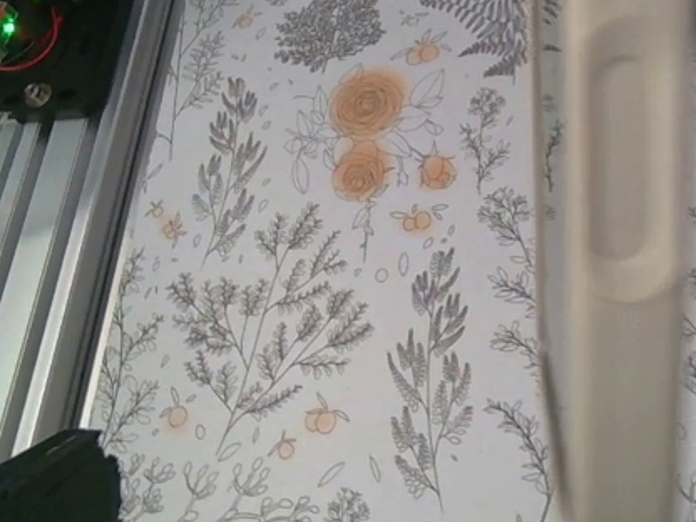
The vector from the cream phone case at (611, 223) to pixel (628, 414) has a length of 2.1 centimeters.
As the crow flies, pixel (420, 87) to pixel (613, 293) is 31.3 centimeters.
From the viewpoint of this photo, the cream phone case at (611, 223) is 6.5 centimeters away.
